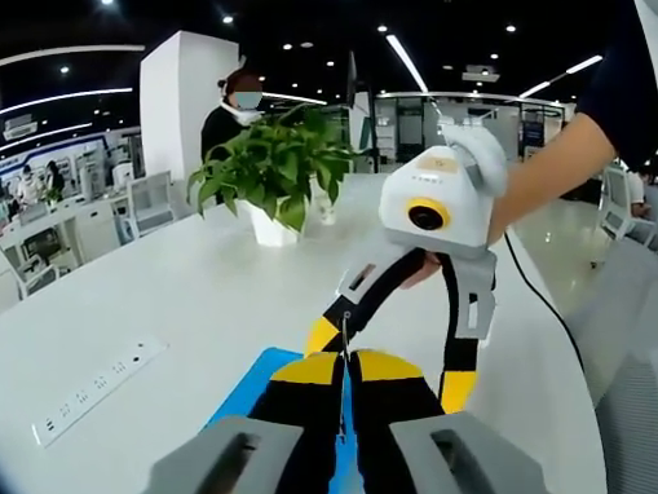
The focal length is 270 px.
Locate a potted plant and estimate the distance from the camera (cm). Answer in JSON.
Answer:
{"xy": [272, 170], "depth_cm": 53.7}

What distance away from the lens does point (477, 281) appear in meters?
0.17

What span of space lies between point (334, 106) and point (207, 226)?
4843 millimetres

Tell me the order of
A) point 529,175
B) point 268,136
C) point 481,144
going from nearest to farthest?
1. point 481,144
2. point 529,175
3. point 268,136

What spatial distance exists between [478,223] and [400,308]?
0.934 feet

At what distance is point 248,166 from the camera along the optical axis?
54.7 centimetres

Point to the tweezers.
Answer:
(345, 370)

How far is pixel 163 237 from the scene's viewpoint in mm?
824

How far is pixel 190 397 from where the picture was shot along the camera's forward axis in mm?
260

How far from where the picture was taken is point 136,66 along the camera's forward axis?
2.65 meters

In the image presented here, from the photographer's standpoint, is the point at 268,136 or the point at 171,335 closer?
the point at 171,335

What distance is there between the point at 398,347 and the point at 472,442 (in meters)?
0.30

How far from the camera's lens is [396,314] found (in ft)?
1.30

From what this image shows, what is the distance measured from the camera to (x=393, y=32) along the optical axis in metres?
3.04

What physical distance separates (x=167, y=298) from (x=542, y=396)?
0.62 meters

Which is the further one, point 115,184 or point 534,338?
point 115,184

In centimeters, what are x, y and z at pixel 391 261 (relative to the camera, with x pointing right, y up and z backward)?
(4.5, -1.1, -19.7)

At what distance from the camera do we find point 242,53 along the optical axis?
3142mm

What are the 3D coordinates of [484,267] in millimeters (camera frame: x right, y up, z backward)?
(107, -15, -167)
